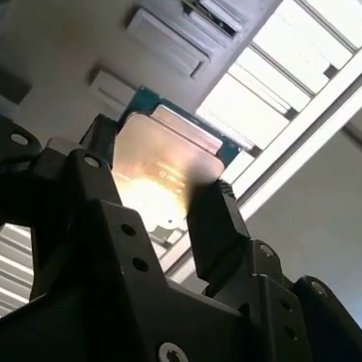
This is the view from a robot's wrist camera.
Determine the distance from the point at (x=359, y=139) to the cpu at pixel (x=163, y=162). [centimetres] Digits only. 52.5
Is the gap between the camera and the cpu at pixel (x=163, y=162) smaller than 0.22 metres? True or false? true
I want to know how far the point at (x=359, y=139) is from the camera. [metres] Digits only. 0.591
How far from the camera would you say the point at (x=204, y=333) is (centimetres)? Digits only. 7.8
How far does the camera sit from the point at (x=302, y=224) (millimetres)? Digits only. 1448
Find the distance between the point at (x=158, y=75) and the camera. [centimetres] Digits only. 27.6
